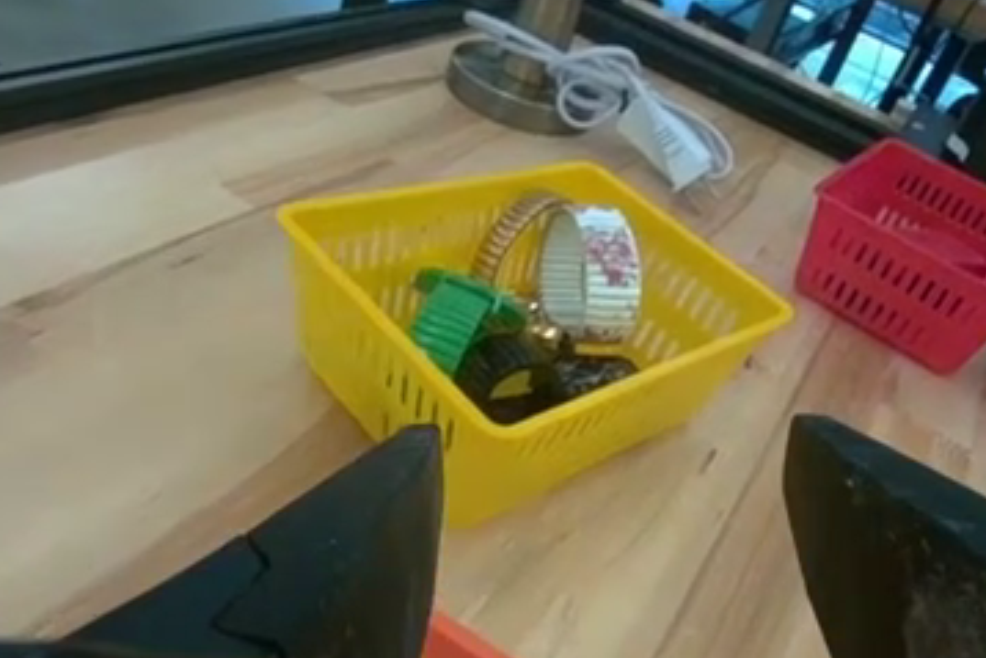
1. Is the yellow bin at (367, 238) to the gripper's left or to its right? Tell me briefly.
Going by the photo, left.
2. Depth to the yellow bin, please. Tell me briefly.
Approximately 0.31 m.
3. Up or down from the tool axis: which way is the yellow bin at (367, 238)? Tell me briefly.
It's down in the gripper's frame.
